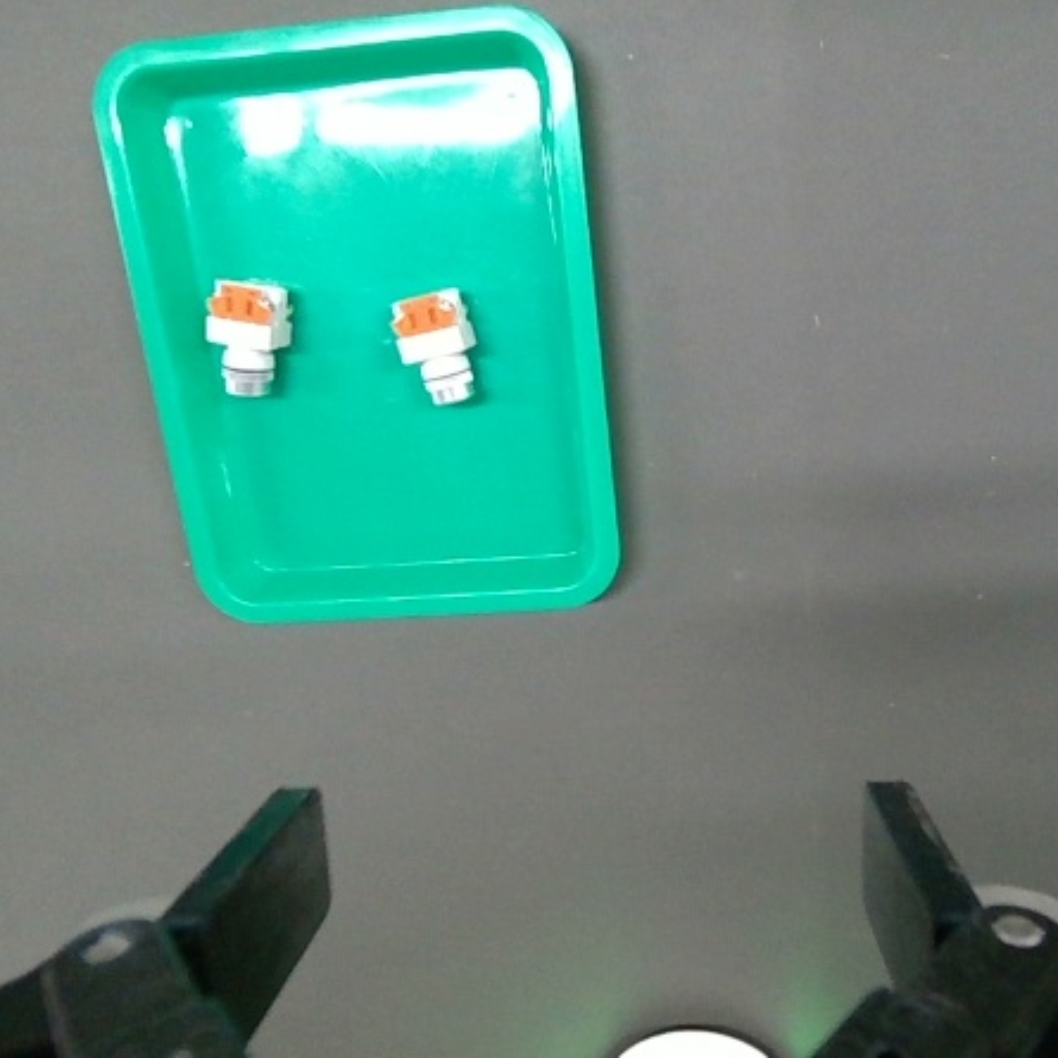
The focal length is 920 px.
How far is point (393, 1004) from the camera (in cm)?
67.8
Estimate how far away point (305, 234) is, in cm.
53.2
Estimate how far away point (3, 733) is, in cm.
63.8
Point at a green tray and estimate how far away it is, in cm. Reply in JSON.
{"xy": [360, 165], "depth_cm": 52.0}
